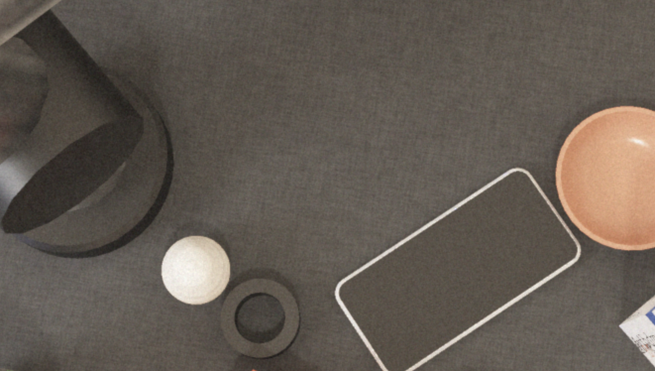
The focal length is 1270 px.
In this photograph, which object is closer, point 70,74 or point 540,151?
point 70,74

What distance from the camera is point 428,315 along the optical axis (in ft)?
2.634

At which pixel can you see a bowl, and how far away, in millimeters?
(629,178), 820 millimeters

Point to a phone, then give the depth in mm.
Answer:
(457, 272), 808 mm

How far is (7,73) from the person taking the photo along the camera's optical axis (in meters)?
0.599

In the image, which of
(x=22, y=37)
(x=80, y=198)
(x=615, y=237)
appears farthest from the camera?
(x=615, y=237)

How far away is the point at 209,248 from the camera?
78.7cm

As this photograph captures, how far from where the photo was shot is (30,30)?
653 mm

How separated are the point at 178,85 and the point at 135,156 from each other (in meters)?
0.069

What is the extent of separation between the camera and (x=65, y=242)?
2.598 feet

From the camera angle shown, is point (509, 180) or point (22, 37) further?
point (509, 180)

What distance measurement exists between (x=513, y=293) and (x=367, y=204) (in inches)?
4.31

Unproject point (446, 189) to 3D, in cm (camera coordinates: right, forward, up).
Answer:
(7.7, 82.6, -0.3)

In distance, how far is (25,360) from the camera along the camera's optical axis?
81.4 centimetres

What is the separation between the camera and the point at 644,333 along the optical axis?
0.763m

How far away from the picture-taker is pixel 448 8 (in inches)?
33.46

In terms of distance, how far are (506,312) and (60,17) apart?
0.356 metres

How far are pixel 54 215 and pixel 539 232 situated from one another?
306 mm

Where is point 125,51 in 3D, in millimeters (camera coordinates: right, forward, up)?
(-135, 851, 90)

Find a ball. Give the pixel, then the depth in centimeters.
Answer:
(195, 270), 77.8 centimeters
